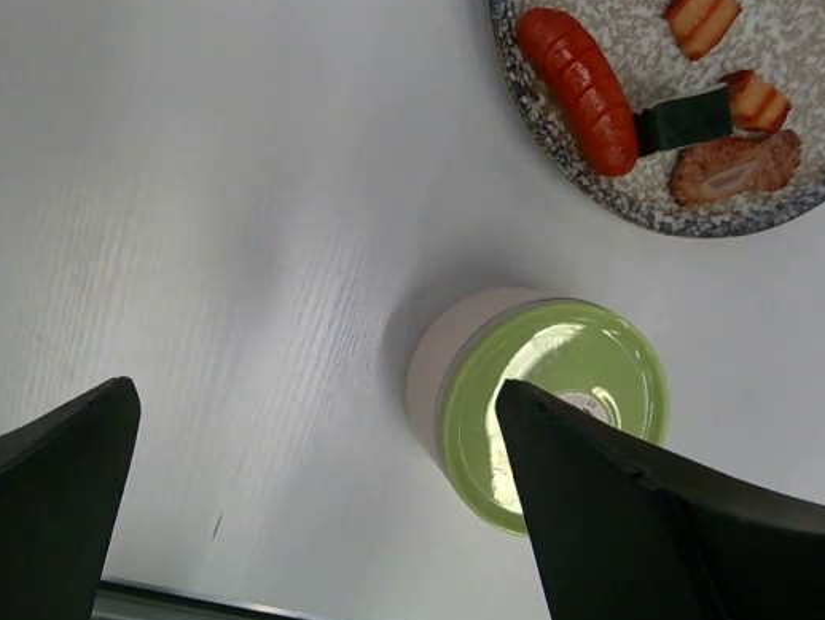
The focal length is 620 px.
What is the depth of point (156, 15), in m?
0.295
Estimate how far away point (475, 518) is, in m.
0.370
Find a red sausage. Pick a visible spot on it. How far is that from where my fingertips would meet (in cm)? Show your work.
Where the fingertips would meet: pixel (322, 399), depth ≈ 14.9 cm
Red sausage: pixel (563, 53), depth ≈ 29.6 cm
Ahead = object depth − fingertip depth = 29.6 − 14.9 = 14.7 cm
Right of the fingertips ≈ 11.4 cm
Down from the fingertips ≈ -14.7 cm
Total distance = √(ahead² + right² + down²) = √(14.7² + 11.4² + (-14.7)²) = 23.7 cm
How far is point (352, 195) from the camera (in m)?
0.325
